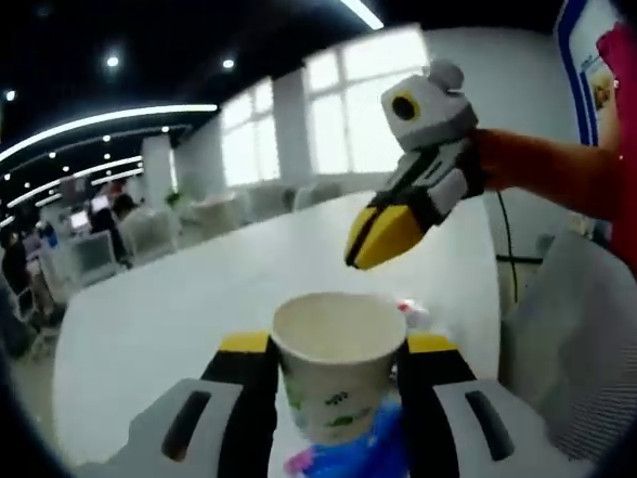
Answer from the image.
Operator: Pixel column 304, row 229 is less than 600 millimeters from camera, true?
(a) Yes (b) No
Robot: b
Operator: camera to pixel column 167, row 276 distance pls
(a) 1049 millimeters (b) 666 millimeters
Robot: b
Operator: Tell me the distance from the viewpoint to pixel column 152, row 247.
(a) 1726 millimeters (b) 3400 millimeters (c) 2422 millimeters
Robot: a
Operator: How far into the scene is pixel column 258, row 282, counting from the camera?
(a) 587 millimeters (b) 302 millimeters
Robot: a
